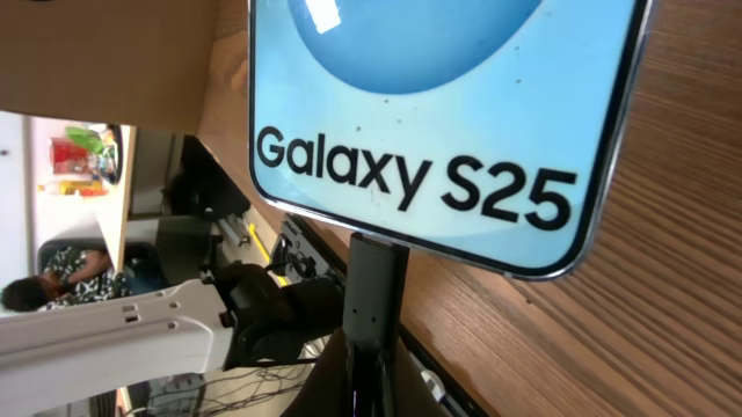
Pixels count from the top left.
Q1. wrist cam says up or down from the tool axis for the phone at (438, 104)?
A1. Up

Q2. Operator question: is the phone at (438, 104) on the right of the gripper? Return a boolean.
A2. True

